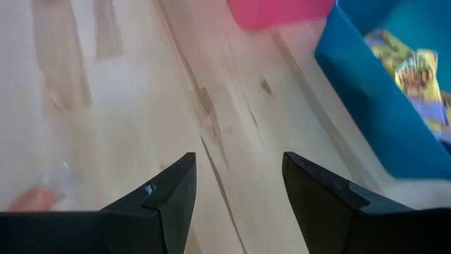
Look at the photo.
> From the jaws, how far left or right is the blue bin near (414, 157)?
Around 14.3 centimeters to the right.
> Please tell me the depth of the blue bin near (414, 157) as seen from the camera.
That's 18.4 centimeters.
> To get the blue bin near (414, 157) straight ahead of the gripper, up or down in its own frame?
You'd move down.
